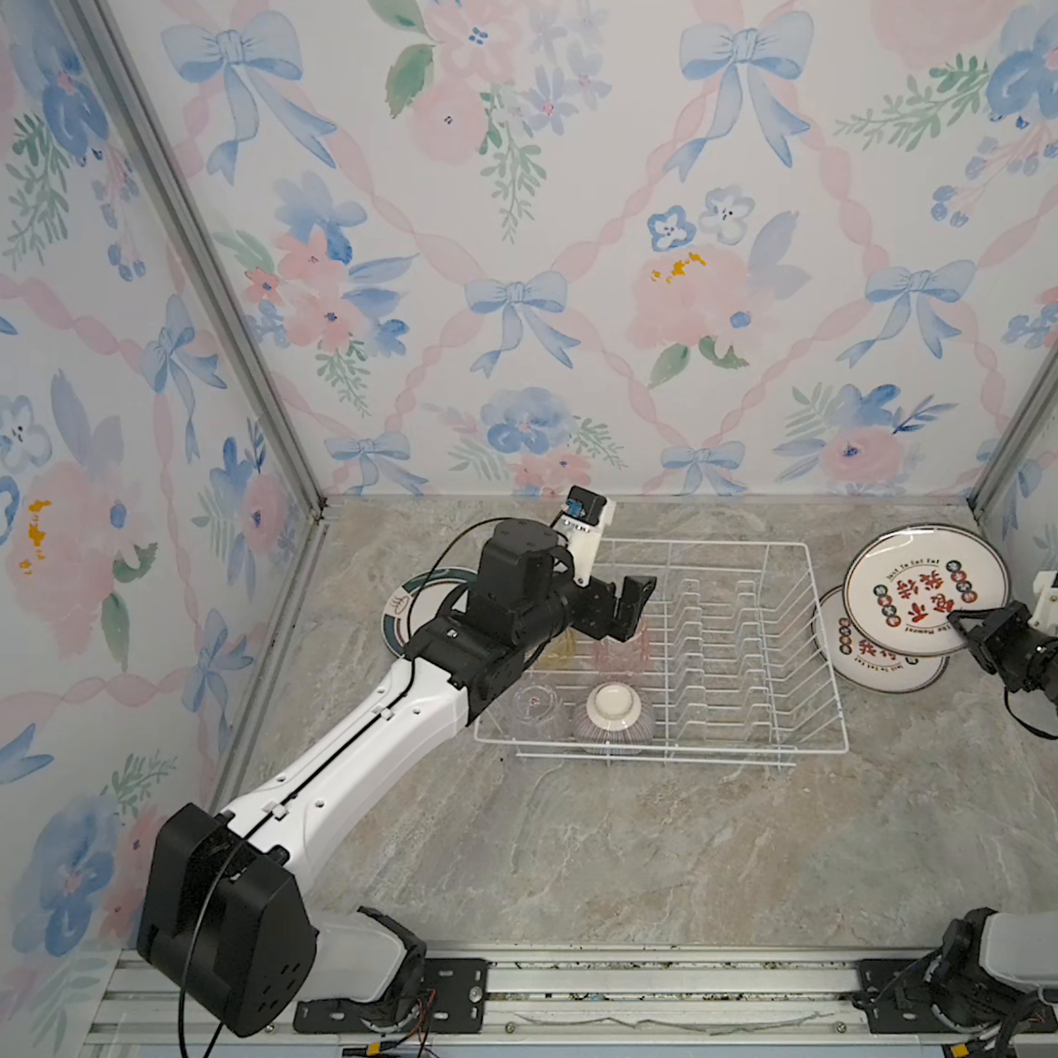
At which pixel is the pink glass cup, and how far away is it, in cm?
(631, 656), 93.9 cm
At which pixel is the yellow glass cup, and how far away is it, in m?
(560, 655), 0.978 m
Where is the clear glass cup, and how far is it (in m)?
(534, 702), 0.861 m
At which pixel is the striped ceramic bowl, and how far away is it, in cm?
(614, 707), 89.3 cm
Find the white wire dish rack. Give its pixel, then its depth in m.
(729, 659), 1.025 m
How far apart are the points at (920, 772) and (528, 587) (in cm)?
63.3
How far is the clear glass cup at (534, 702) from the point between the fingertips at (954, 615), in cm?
53.9
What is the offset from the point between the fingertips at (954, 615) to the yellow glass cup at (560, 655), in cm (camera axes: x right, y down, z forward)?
-50.3, 6.1, 9.7
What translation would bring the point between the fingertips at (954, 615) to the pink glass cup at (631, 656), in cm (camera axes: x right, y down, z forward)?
-40.5, 5.7, 5.8
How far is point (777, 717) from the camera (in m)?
0.950
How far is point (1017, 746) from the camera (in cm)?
94.6
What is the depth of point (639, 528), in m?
1.203
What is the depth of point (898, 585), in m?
0.935
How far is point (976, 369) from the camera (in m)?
1.063
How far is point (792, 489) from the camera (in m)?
1.248
